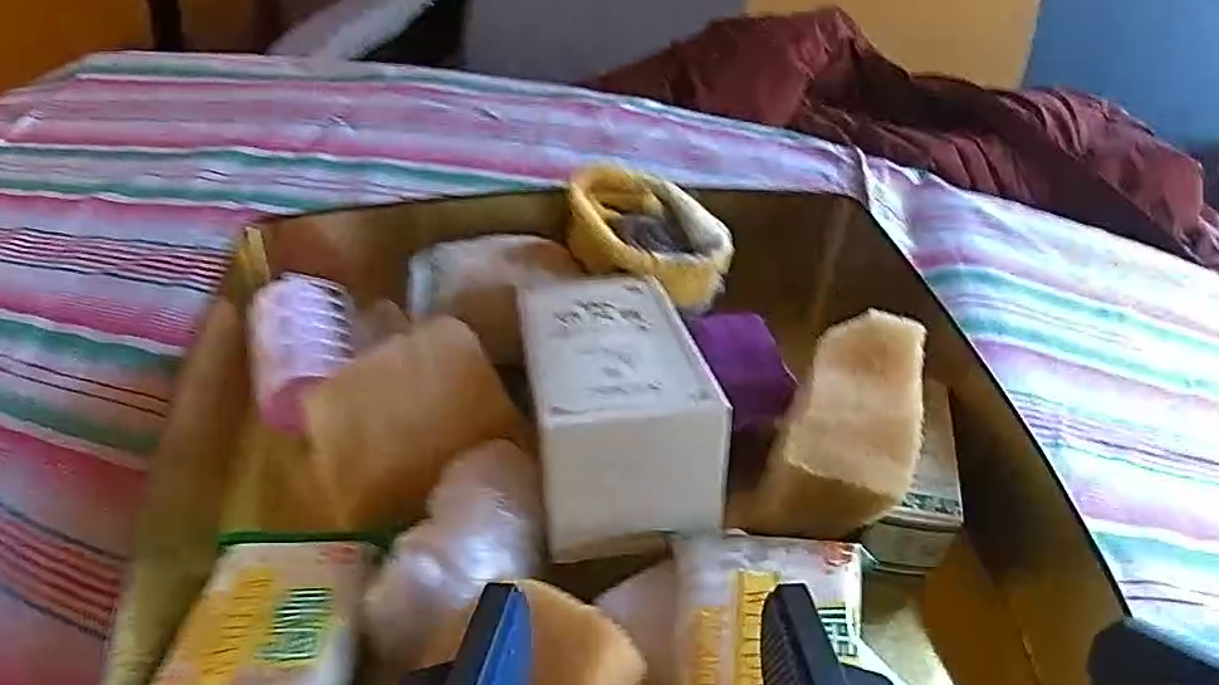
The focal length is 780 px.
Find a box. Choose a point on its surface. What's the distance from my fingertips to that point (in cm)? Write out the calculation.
Where the fingertips would meet: pixel (642, 602), depth ≈ 13.1 cm
Box: pixel (630, 402), depth ≈ 21.0 cm
Ahead = object depth − fingertip depth = 21.0 − 13.1 = 7.9 cm
Right of the fingertips ≈ -0.3 cm
Down from the fingertips ≈ -3.4 cm
Distance = √(ahead² + right² + down²) = √(7.9² + (-0.3)² + (-3.4)²) = 8.6 cm
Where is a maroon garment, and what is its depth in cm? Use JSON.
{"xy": [1070, 153], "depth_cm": 55.4}
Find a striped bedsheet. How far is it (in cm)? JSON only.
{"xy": [71, 233], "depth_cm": 36.3}
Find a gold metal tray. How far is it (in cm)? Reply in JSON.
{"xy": [992, 635], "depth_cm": 24.1}
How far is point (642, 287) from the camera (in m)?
0.273
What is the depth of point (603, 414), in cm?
20.5
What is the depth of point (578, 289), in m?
0.270
